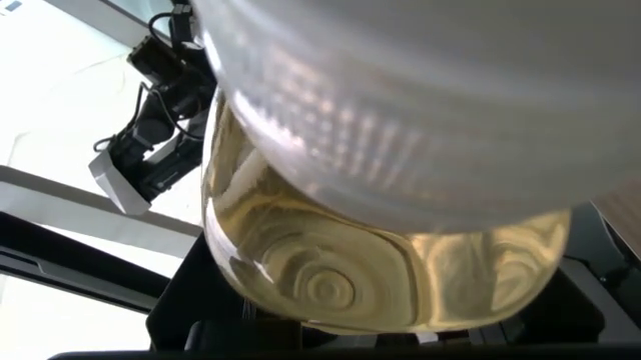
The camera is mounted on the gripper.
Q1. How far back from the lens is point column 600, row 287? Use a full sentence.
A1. The distance between the lens and point column 600, row 287 is 83.8 centimeters.

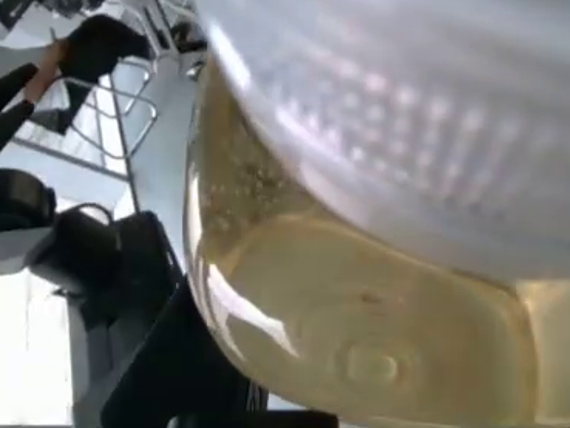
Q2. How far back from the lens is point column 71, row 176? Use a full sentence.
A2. The distance between the lens and point column 71, row 176 is 273.9 centimeters.

